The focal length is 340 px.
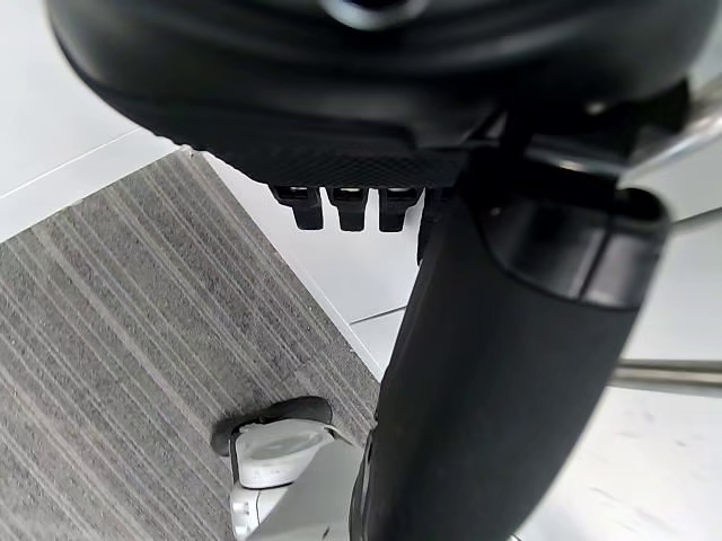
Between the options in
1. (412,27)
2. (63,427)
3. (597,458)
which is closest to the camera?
(412,27)

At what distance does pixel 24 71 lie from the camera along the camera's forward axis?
30.9 cm

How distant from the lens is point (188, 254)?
1.841 ft

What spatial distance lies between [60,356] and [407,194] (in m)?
0.627

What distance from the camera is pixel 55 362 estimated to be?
49.2 centimetres

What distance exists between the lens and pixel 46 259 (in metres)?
0.501

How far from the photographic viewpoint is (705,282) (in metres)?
0.102

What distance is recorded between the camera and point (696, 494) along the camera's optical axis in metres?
0.145

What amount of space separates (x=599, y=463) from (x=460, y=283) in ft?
0.709

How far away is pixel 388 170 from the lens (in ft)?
0.219

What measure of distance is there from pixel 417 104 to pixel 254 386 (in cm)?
58.9

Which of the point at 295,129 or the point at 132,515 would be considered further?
the point at 132,515

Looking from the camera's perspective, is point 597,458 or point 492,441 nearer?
point 492,441

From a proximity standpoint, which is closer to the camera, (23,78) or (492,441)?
(492,441)

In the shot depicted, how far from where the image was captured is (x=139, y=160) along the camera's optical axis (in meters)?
0.532

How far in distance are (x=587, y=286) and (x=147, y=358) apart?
0.626m

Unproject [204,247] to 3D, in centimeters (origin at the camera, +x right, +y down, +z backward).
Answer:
(-29.3, -7.5, -56.9)

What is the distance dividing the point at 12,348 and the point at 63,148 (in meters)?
0.304

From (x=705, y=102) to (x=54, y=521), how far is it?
75.5cm

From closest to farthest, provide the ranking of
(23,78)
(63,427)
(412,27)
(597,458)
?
(412,27)
(597,458)
(23,78)
(63,427)

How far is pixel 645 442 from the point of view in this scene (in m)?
0.152

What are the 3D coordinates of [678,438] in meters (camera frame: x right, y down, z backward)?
(0.122, 0.060, -0.135)

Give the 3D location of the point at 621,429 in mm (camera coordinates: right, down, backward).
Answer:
(116, 66, -160)
